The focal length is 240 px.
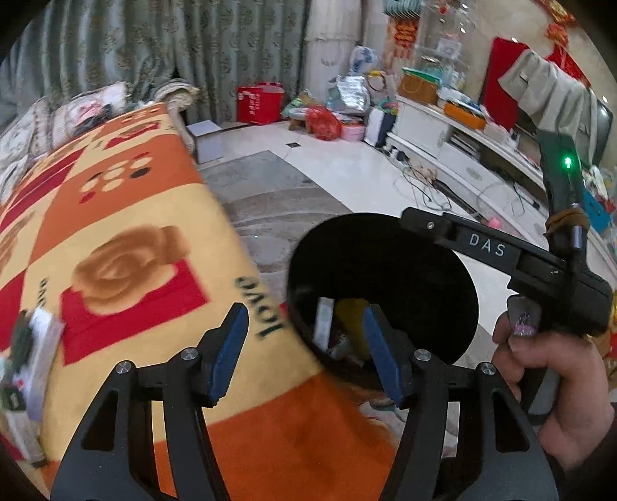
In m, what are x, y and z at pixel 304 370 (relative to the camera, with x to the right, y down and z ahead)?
(0.000, 0.079, 0.145)

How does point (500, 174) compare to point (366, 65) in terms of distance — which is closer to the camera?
point (500, 174)

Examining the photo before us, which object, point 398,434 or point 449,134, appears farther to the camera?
point 449,134

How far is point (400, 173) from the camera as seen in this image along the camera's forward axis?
1.42 m

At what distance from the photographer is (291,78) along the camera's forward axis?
6.130ft

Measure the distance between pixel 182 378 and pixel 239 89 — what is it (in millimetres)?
2250

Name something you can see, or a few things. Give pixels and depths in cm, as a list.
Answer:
- bin (455, 277): 23.6 cm
- patterned blanket (127, 238): 20.6 cm

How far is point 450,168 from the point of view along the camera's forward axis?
4.108ft

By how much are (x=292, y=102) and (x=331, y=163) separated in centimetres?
93.6

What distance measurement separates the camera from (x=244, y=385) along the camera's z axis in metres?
0.13

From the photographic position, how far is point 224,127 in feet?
5.86

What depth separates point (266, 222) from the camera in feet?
3.22

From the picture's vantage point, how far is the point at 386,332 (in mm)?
92

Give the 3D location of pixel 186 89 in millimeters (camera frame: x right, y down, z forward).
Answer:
(-610, -834, 899)

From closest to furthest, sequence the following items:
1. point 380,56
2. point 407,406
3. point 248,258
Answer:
point 407,406
point 248,258
point 380,56

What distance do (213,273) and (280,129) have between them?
74.97 inches

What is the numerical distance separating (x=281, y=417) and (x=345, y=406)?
0.04m

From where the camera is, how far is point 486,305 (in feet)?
2.55
